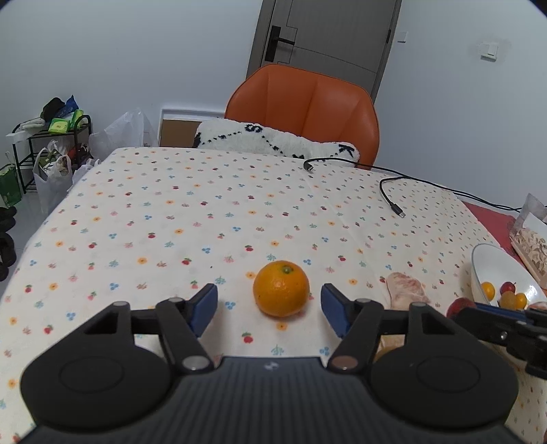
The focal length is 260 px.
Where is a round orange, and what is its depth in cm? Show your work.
Pixel: (282, 284)
Opposite edges: (281, 260), (281, 317)
Size in pixels = 317 - 260 = 57 px
Actual size ~ 3.8 cm
Distance from the camera = focal length * actual size / size in pixels = 260 * 3.8 / 57 = 17.3 cm
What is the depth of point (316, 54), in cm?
128.1
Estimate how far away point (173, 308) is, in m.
0.093
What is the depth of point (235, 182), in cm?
31.4
